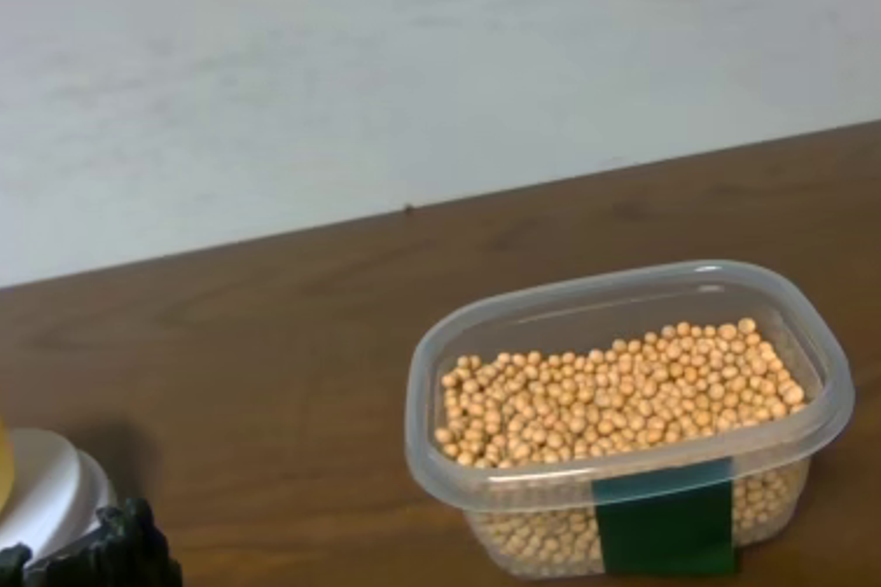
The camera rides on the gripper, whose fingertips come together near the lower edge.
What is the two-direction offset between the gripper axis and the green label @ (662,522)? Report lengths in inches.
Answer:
1.8 inches right and 4.2 inches down
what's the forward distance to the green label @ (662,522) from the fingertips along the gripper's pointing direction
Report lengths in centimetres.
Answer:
13.4 centimetres
